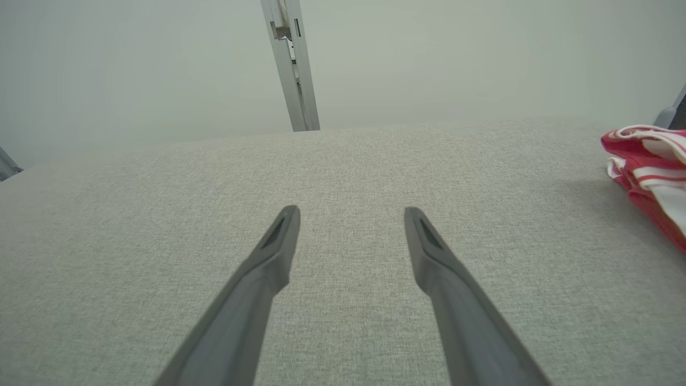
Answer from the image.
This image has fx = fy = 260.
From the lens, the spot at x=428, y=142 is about 34cm away.
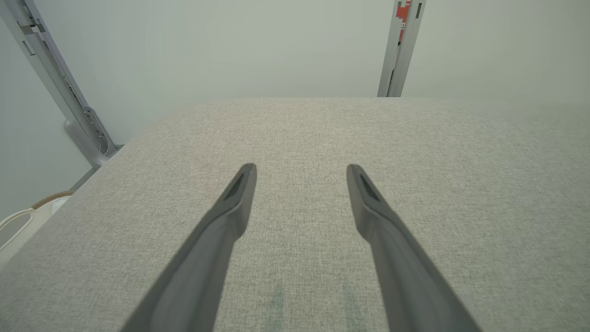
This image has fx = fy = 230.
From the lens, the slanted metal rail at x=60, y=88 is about 65cm away.
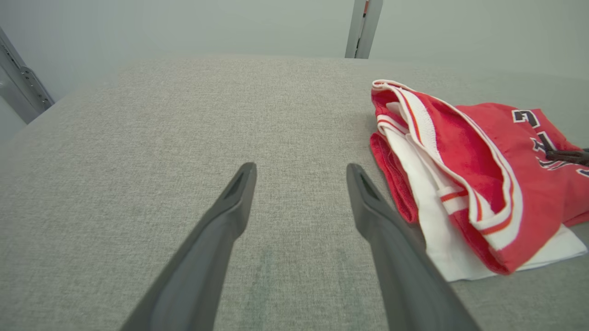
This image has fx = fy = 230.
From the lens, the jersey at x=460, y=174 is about 17cm away.
